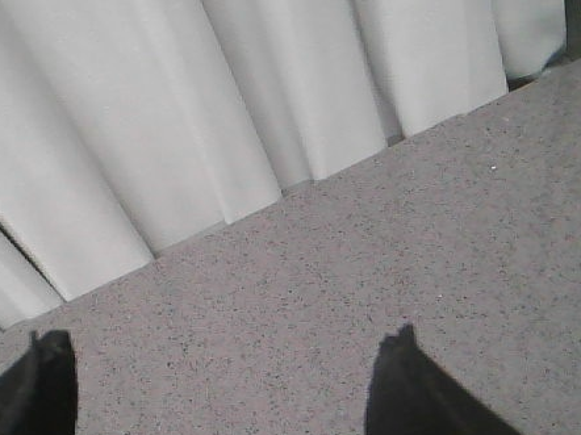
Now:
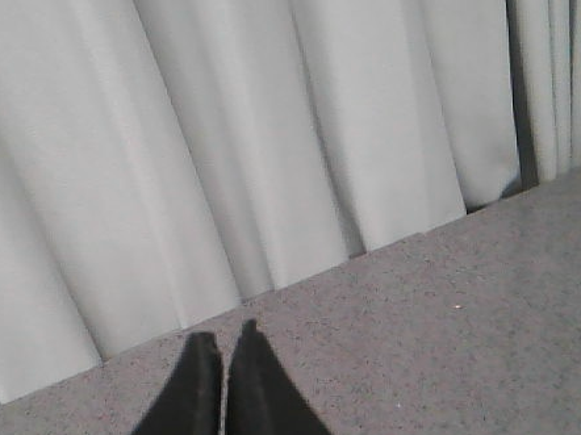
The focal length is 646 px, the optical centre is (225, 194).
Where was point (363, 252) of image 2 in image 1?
[402, 138]
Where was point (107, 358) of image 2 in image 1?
[158, 254]
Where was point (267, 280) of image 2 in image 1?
[306, 171]
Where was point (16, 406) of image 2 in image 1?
[80, 303]
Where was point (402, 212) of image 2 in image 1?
[443, 96]
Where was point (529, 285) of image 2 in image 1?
[570, 170]
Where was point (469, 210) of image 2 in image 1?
[512, 87]
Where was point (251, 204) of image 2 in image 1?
[290, 102]
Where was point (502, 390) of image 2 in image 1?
[541, 279]
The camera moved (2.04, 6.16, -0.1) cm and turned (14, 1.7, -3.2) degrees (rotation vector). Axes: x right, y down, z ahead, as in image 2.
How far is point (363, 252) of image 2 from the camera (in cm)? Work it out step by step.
Match in image 1: (402, 138)
Lens distortion: small
Corrected for the turn = (402, 138) rotated by (-14, -1.7, 3.2) degrees = (382, 306)
Disparity in y = 306 − 252 = 54 px
Pixels from centre = 306 − 194 = 112 px
Depth = (focal length × move down − pixels from centre × move ahead) / disparity = (646 × 6.16 − 112 × (-0.1)) / 54 = (3979.36 − (-11.2)) / 54 = 3990.56 / 54 = 73.9 cm
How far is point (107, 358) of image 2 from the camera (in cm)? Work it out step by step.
Match in image 1: (158, 254)
Lens distortion: small
Corrected for the turn = (158, 254) rotated by (-14, -1.7, 3.2) degrees = (126, 416)
Disparity in y = 416 − 358 = 58 px
Pixels from centre = 416 − 194 = 222 px
Depth = (focal length × move down − pixels from centre × move ahead) / disparity = (646 × 6.16 − 222 × (-0.1)) / 58 = (3979.36 − (-22.2)) / 58 = 4001.56 / 58 = 69.0 cm
